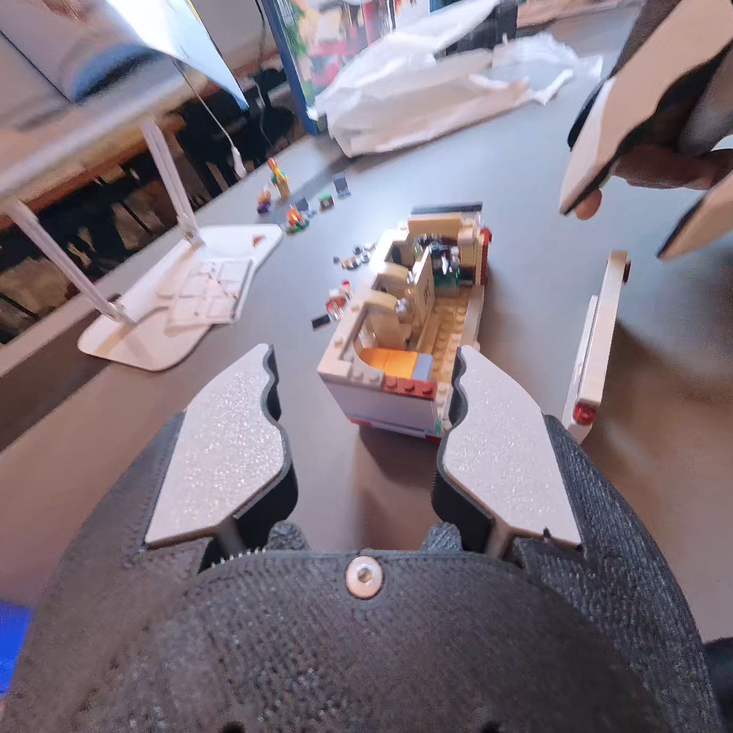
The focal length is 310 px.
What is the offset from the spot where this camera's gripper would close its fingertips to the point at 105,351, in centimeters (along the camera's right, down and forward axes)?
(-27.0, -0.7, 17.5)

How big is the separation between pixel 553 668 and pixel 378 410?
123mm

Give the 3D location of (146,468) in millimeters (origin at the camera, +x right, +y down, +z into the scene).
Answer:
(-51, 24, 72)

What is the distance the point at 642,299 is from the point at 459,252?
4.96 inches

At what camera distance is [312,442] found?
204mm

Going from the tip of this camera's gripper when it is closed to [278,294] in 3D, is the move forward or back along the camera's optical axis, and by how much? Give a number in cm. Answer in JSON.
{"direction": "forward", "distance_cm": 16.5}

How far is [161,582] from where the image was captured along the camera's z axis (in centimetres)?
5.2

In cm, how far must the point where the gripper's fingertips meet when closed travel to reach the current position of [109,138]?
27.4

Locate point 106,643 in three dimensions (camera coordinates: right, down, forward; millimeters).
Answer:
(-39, 41, 46)

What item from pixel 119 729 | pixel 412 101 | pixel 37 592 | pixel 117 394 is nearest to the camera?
pixel 119 729

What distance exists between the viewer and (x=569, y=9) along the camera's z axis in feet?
2.483

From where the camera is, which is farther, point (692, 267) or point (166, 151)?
point (166, 151)

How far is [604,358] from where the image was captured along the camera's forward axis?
14.3 cm

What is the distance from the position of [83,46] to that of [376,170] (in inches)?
12.13

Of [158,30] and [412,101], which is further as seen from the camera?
[412,101]

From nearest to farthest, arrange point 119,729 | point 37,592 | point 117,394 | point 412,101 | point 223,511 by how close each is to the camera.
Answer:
point 119,729
point 223,511
point 37,592
point 117,394
point 412,101

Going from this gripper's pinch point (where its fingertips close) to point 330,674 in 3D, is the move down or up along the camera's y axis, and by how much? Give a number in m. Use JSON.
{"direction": "down", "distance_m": 0.049}

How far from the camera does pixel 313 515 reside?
6.95 inches

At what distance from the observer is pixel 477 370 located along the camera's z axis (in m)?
0.107

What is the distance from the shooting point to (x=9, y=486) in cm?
24.7

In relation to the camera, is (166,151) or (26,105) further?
(166,151)

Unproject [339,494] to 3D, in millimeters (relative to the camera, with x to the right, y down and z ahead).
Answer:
(-16, 75, 179)

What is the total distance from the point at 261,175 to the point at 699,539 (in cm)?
64.2

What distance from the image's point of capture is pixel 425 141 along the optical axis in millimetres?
433

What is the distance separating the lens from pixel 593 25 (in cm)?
64.7

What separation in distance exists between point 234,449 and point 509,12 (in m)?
1.075

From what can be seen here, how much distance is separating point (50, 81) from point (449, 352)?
1.022 feet
